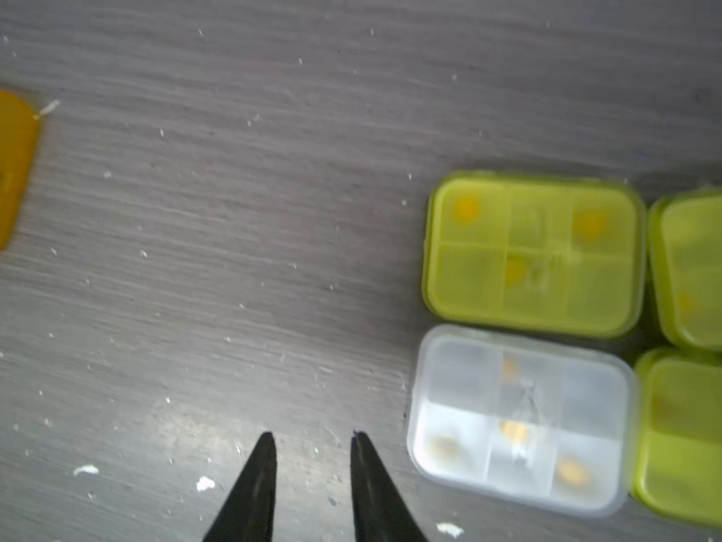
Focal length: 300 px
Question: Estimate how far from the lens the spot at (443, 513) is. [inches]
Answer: 6.5 inches

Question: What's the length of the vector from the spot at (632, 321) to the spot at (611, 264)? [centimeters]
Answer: 2.5 centimeters

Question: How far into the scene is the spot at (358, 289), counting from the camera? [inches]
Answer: 6.7 inches

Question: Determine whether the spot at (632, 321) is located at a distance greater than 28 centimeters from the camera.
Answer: no

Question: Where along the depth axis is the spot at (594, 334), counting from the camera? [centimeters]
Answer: 15.4 centimeters

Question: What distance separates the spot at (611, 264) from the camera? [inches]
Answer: 6.0 inches

